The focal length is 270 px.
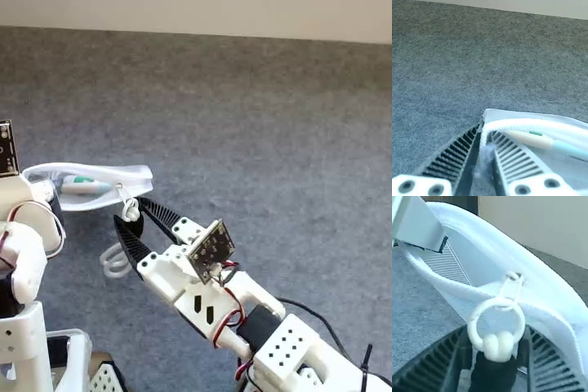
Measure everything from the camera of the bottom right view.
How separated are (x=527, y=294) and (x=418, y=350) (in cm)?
22.2

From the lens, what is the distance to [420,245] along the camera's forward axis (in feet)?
0.48

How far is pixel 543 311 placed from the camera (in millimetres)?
126

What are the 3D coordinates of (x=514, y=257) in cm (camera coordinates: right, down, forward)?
(1.3, -1.9, 13.9)

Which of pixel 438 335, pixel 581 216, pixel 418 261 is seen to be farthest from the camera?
pixel 581 216

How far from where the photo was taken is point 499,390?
0.13 meters

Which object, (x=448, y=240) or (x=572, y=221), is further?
(x=572, y=221)

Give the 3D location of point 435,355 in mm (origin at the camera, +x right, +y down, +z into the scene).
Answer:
(-21, 24, 107)

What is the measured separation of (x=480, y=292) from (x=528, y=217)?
1.741 feet

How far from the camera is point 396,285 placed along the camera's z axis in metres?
0.44

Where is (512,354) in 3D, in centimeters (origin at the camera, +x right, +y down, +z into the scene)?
(1.0, 2.7, 12.0)

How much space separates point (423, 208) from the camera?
0.13m

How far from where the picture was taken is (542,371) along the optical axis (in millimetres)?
98

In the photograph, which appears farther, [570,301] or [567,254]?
[567,254]

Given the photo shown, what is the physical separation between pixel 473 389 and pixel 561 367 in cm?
5.2

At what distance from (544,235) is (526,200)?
9.3 centimetres

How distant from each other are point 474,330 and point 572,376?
0.145 ft

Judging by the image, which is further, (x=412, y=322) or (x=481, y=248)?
(x=412, y=322)

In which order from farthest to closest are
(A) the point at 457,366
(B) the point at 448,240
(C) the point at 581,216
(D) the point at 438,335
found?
(C) the point at 581,216, (D) the point at 438,335, (B) the point at 448,240, (A) the point at 457,366

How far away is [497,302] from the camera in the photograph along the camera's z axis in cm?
11.4

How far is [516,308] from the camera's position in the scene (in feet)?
0.38

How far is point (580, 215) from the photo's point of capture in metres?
0.51
